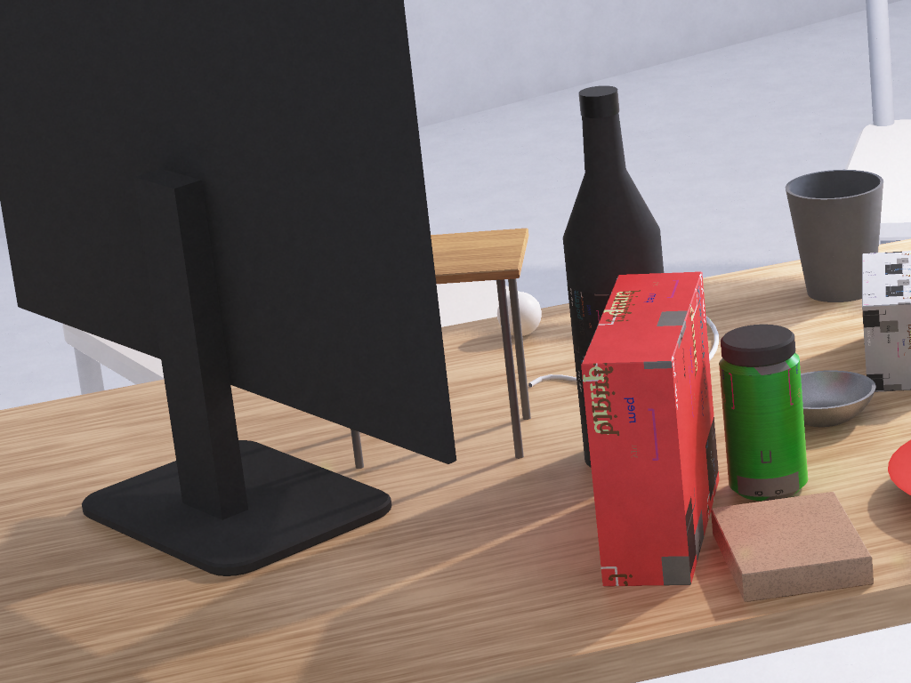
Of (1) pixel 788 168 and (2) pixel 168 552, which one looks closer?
(2) pixel 168 552

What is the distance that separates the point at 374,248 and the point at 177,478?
0.40 m

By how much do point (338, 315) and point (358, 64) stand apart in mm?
204

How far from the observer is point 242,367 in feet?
7.29

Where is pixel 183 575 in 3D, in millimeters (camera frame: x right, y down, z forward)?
(-205, 176, 2193)

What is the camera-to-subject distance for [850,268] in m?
2.59

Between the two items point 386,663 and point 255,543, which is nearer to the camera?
point 386,663

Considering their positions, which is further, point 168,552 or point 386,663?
point 168,552

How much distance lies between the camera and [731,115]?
562.0 cm

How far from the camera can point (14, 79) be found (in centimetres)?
236.6

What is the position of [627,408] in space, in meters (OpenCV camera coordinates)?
(0.121, 0.047, 2.042)

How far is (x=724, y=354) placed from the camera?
2.18 meters

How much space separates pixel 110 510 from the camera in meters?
2.30

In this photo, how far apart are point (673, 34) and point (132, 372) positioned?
297.0 cm

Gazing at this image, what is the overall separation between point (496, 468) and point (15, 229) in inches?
18.16

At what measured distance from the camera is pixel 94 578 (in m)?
2.21

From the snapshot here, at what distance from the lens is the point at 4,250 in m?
5.29

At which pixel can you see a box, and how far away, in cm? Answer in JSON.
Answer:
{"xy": [791, 547], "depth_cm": 207.2}
